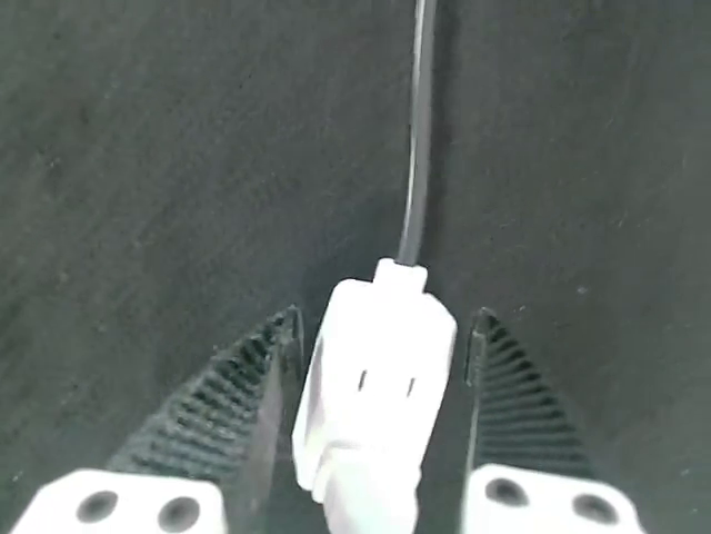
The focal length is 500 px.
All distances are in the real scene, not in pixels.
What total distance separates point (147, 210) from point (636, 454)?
172 millimetres

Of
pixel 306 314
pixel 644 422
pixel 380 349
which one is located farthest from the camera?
pixel 644 422

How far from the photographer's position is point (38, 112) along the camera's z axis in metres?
0.114

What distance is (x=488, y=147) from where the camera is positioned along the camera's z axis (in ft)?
0.458

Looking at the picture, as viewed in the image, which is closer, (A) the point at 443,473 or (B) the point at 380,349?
(B) the point at 380,349

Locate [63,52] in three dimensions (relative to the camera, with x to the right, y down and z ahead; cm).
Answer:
(-6.3, -4.6, 11.2)

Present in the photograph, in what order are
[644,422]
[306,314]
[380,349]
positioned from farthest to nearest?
1. [644,422]
2. [306,314]
3. [380,349]

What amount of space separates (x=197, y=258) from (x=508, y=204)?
0.087 m

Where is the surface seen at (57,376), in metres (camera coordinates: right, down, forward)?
(-0.074, 0.030, 0.128)

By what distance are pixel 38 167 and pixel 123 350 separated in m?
0.049

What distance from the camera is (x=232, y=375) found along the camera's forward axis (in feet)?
0.336

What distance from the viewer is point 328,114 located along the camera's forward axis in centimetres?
13.0

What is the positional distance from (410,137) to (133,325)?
87 mm

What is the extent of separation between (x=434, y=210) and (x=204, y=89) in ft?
0.222

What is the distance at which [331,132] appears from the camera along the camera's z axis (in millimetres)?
131

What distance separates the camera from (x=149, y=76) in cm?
11.7

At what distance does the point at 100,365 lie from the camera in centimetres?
13.0

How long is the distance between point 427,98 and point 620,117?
59 mm

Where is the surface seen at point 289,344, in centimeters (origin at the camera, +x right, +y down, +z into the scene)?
(-1.4, 2.0, 11.8)

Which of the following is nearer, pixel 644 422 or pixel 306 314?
pixel 306 314

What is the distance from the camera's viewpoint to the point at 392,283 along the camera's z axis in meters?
0.122

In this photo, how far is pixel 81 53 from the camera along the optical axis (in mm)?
113

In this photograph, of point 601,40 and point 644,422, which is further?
point 644,422
